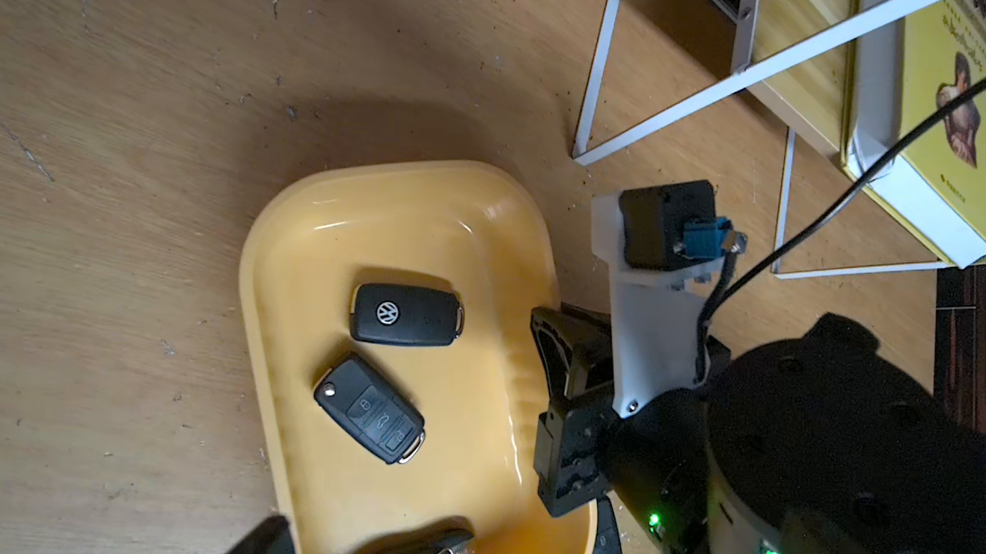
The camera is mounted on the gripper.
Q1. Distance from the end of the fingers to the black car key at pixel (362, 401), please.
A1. 21.3 cm in a straight line.

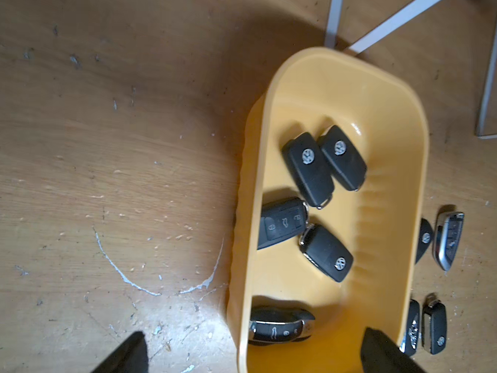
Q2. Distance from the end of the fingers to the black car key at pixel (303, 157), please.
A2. 16.9 cm in a straight line.

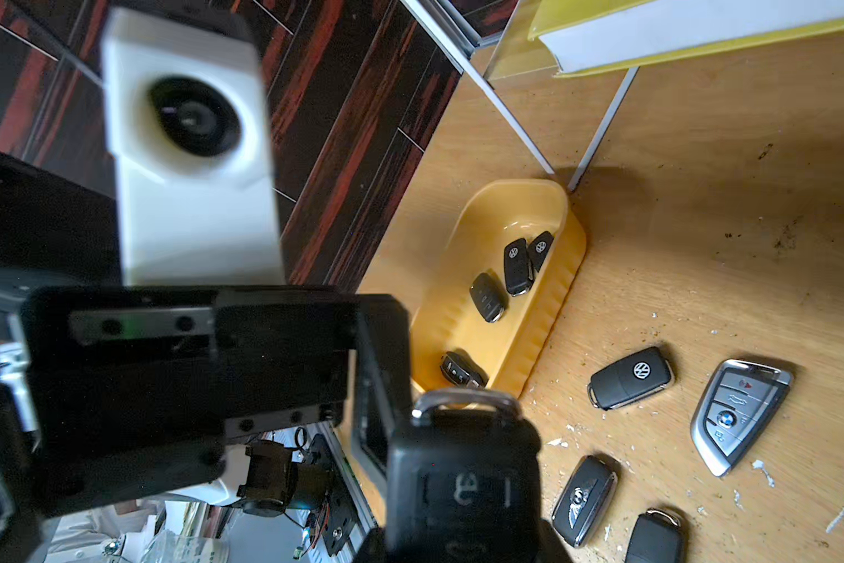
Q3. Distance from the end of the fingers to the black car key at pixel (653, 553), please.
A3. 23.9 cm in a straight line.

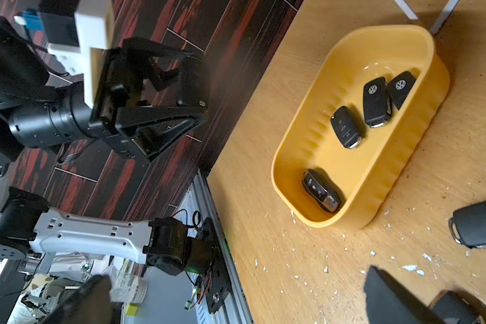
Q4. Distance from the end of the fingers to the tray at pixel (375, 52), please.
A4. 38.8 cm in a straight line.

